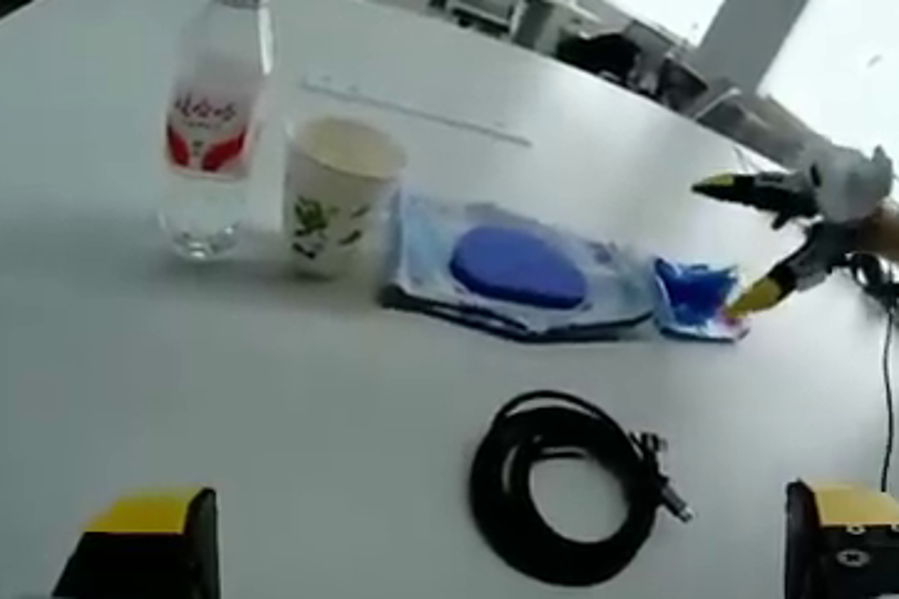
Left/right direction to push the small blue packet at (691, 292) to the paper cup: left.
To reach the horizontal middle of the picture, the plastic bottle must slide right.
Horizontal move in the image needed to bring the blue disc to the plastic bottle: left.
the depth move for the blue disc to reach the plastic bottle, relative to the camera, is closer
the paper cup is the destination; in depth from the camera, the small blue packet goes closer
